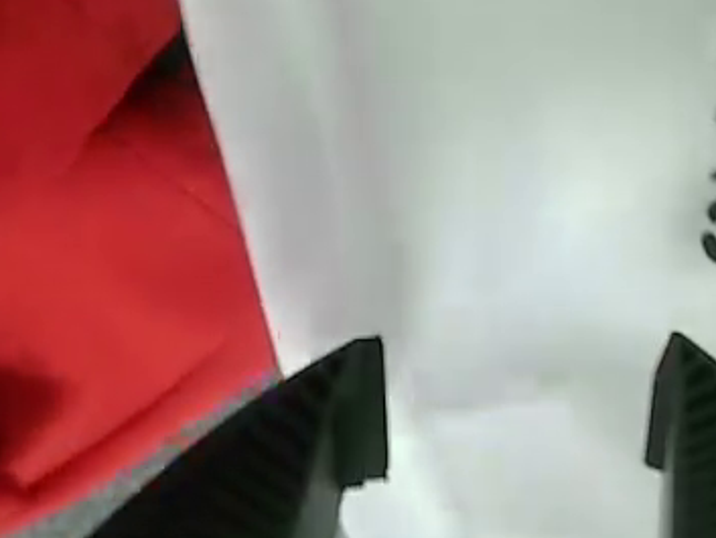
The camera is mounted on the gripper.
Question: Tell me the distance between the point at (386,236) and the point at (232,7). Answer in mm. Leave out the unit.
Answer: 39

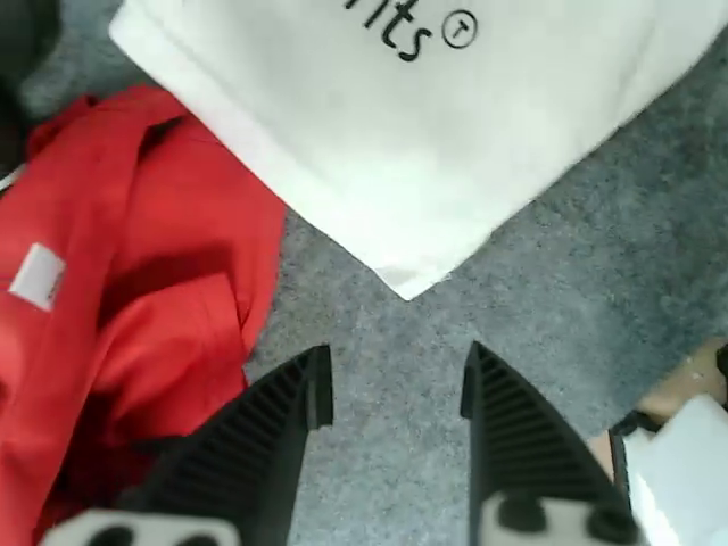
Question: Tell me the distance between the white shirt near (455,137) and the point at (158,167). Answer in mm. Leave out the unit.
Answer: 109

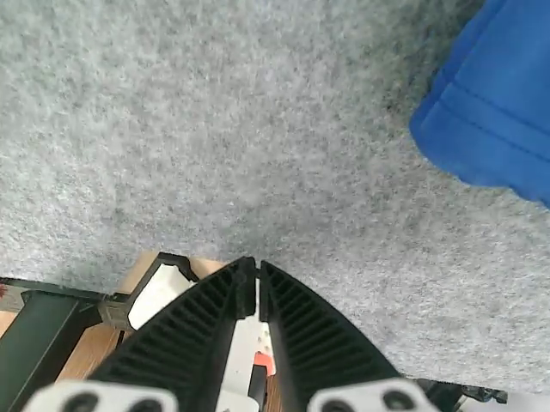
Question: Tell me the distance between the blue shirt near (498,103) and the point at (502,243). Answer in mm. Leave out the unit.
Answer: 100

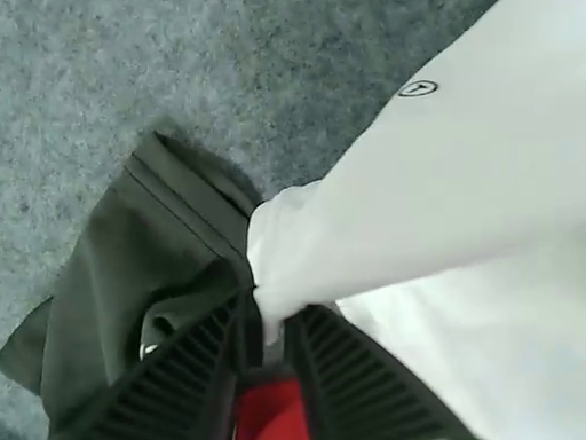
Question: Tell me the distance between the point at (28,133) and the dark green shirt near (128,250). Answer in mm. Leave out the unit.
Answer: 85

